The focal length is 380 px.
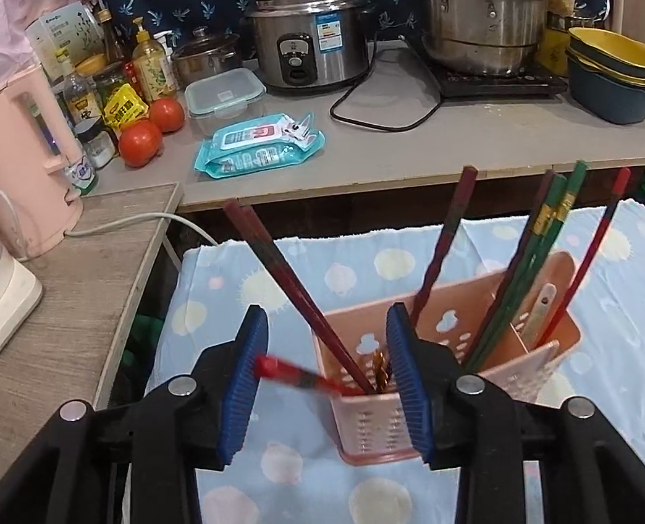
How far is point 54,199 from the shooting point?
0.443 meters

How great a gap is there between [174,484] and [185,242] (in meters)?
0.570

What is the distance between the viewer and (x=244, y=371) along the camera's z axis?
0.092 metres

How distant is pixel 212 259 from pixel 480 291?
0.334 metres

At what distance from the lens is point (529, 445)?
66 mm

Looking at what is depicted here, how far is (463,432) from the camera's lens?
70 millimetres

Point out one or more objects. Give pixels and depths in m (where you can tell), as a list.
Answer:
- blue patterned cloth [633, 369]: 0.283 m
- pink perforated utensil basket [370, 427]: 0.222 m
- counter [448, 139]: 0.554 m
- pink kettle [15, 158]: 0.367 m
- rice cooker [306, 26]: 0.603 m
- blurred red chopstick [299, 372]

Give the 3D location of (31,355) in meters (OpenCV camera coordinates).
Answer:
(-0.331, 0.120, 0.334)

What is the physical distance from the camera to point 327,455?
0.958 feet

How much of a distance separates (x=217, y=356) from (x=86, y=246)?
0.465 meters

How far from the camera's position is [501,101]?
2.060ft

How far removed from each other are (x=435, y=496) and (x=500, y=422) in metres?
0.253

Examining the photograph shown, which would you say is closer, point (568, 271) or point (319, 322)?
point (319, 322)

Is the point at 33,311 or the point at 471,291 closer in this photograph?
the point at 471,291

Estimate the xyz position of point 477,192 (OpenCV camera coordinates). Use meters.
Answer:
(0.238, -0.102, 0.543)

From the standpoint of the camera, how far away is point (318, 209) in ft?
1.796

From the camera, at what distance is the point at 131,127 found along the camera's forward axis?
0.596 metres

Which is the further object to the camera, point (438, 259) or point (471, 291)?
point (471, 291)
